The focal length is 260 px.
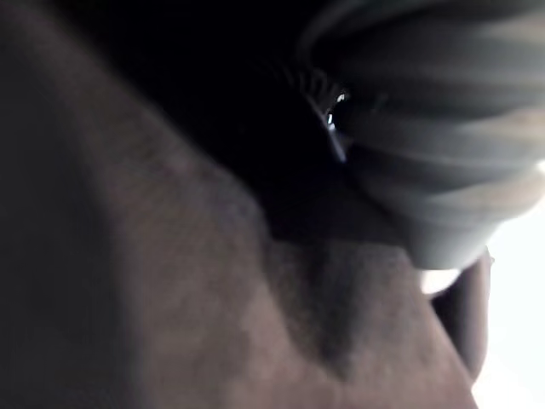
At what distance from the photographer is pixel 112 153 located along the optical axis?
4.6 cm

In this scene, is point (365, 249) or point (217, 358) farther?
point (365, 249)

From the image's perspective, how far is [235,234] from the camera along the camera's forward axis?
0.055 meters

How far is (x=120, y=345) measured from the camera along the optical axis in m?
0.035

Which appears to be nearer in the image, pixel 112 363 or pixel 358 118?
pixel 112 363

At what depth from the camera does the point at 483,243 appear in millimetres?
64

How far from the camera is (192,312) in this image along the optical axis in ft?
0.137

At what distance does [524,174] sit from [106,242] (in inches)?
3.20

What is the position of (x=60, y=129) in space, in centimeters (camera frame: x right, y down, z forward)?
(-3.7, -1.4, 4.4)

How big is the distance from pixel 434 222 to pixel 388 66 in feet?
0.116

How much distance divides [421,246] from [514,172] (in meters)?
0.024

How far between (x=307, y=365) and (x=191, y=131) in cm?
6.1

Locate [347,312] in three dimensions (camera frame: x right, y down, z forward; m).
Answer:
(0.014, 0.020, 0.053)

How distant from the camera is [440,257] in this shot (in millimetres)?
65

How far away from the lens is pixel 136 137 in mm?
50

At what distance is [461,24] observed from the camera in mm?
40

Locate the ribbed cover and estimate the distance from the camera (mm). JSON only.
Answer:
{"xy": [427, 137], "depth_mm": 53}
